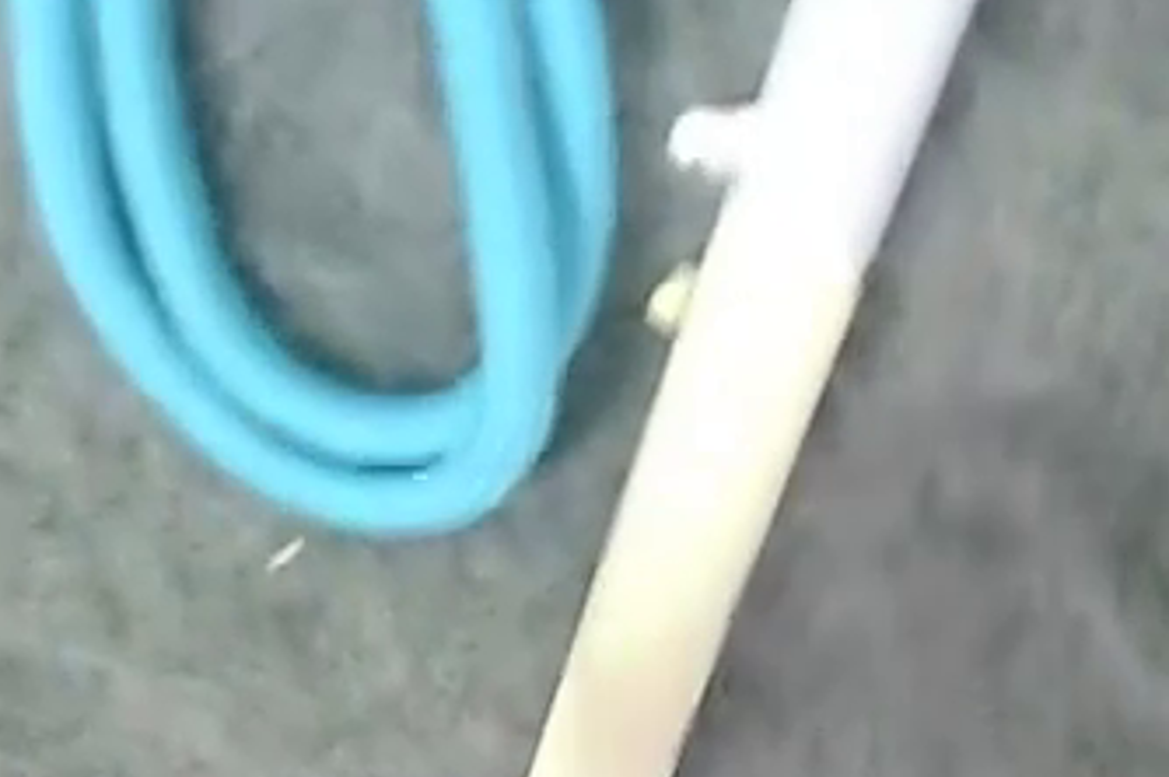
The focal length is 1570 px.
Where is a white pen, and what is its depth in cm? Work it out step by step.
Pixel: (743, 376)
Edge pixels: (679, 332), (825, 389)
Apparent size = sqrt((825 - 679)**2 + (389 - 332)**2) = 157 px
True size ~ 1.3 cm
Distance from the camera = focal length * true size / apparent size = 1570 * 1.3 / 157 = 13.0 cm
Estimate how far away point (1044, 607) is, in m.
0.141
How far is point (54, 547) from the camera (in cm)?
14.2
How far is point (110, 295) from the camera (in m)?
0.125
